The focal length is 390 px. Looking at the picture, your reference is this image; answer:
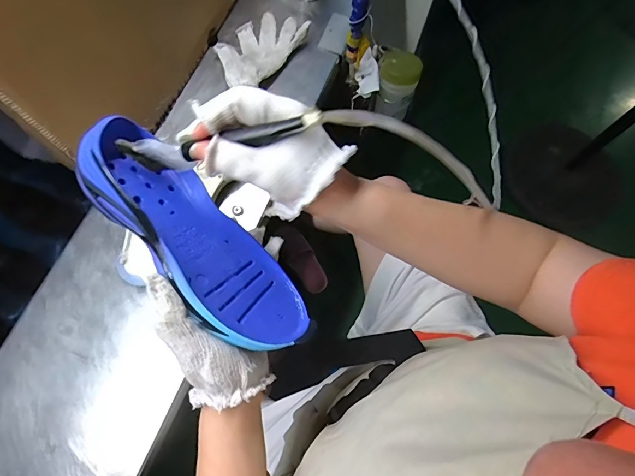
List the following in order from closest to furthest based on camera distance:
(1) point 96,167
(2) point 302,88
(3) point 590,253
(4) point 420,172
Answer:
(1) point 96,167, (3) point 590,253, (2) point 302,88, (4) point 420,172

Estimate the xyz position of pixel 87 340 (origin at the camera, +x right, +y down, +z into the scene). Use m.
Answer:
(-0.302, 0.134, 0.508)

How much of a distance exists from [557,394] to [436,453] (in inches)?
2.86

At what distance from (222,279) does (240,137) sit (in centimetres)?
12.0

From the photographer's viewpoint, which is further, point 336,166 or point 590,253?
point 590,253

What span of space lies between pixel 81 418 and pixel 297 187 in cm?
43.7

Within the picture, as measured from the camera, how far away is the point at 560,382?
8.46 inches

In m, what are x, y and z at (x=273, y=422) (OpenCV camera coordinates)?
(-0.070, 0.292, 0.612)

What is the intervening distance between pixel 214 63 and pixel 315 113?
48.3cm

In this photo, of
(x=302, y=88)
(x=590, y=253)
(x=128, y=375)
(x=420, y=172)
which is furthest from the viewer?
(x=420, y=172)

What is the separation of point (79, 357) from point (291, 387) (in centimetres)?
70.5

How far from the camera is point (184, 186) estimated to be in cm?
33.6

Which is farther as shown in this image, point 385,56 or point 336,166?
point 385,56

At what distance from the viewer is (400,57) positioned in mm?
728

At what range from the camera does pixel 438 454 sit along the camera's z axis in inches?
8.22

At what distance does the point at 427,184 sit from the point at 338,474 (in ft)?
4.34

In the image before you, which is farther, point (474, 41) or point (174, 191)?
point (474, 41)

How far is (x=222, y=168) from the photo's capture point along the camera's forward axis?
0.28 m

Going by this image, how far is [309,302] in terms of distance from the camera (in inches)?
49.42

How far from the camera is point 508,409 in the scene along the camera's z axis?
21.8cm

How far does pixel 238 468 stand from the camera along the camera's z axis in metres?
0.30

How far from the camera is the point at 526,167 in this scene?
1641mm

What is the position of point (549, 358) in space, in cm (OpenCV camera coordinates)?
(14.2, 7.4, 23.7)
